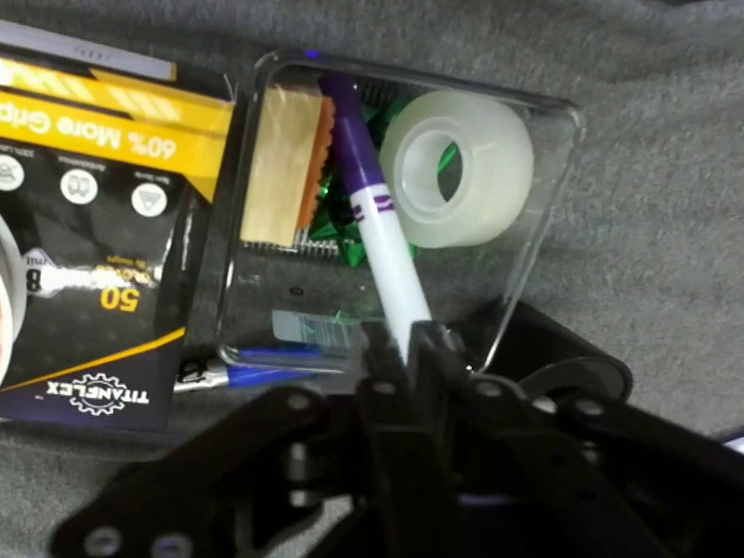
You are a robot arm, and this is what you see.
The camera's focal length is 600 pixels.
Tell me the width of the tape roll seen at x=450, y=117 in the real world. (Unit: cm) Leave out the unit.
5.0
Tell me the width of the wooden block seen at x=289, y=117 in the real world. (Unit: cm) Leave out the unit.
1.9
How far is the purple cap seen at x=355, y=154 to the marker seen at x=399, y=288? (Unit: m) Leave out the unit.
0.051
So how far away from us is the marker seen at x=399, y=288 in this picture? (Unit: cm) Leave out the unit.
20.8
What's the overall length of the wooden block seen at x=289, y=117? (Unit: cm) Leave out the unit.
5.2
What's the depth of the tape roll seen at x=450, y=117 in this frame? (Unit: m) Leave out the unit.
0.203
